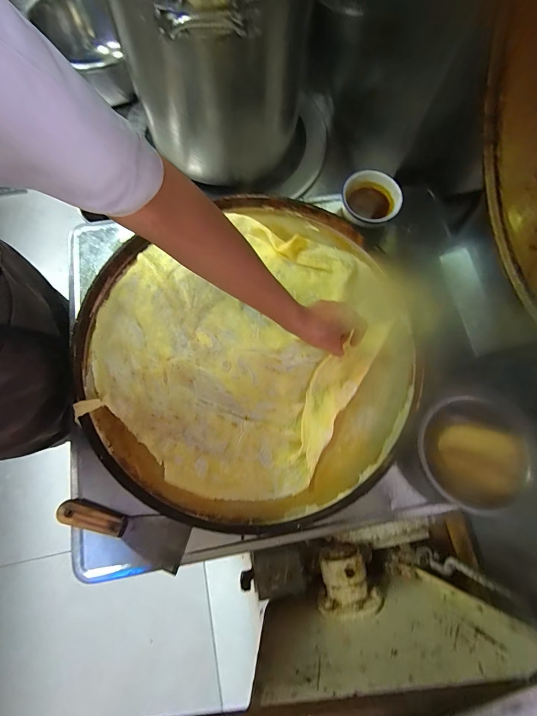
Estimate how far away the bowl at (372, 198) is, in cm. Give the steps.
Edges: (341, 198), (403, 198)
True size ≈ 11.7 cm
Size in pixels = 403 − 341 = 62 px
Focal length ≈ 310 px
Distance = focal length × true size ÷ size in pixels = 310 × 11.7 ÷ 62 = 58.5 cm
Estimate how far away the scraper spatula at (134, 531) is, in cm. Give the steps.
Edges: (58, 506), (183, 556)
True size ≈ 18.9 cm
Size in pixels = √((183 − 58)² + (556 − 506)²) = 135 px
Distance = focal length × true size ÷ size in pixels = 310 × 18.9 ÷ 135 = 43.4 cm
